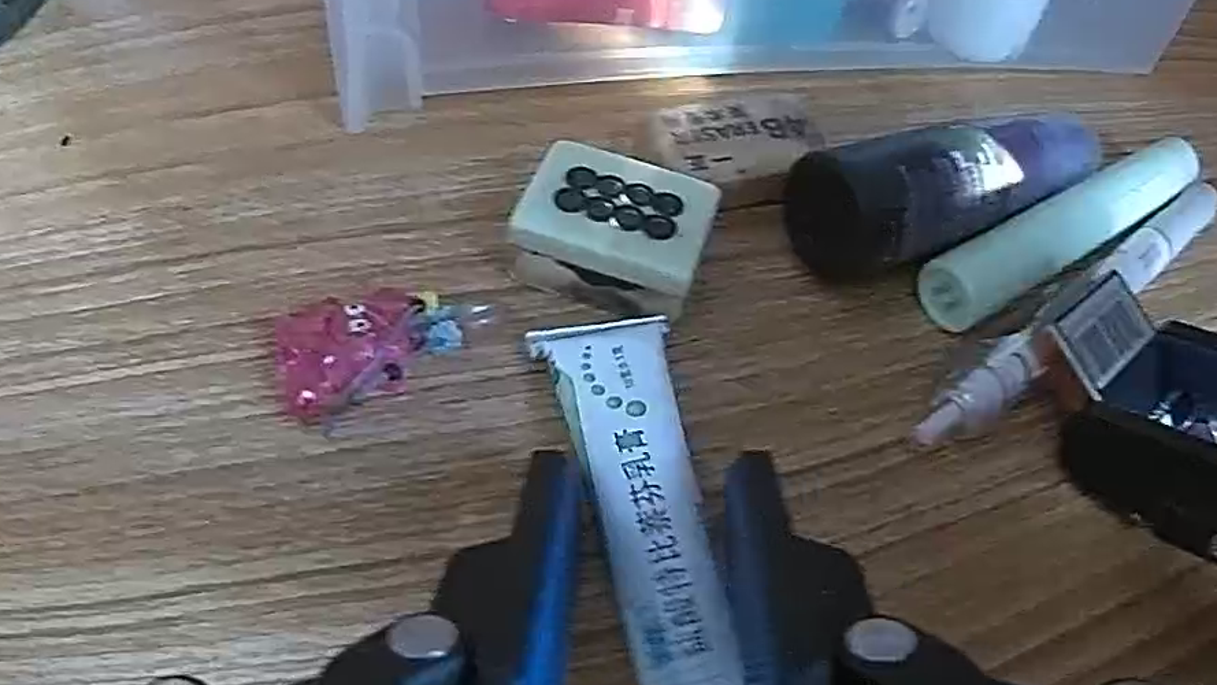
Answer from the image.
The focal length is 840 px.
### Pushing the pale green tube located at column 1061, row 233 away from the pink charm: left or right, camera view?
right

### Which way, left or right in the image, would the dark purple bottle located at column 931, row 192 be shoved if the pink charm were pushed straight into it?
right

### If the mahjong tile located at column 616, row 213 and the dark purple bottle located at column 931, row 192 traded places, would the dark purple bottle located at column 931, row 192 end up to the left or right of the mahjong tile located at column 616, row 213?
left

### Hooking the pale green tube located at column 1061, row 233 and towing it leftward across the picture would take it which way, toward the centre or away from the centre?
toward the centre

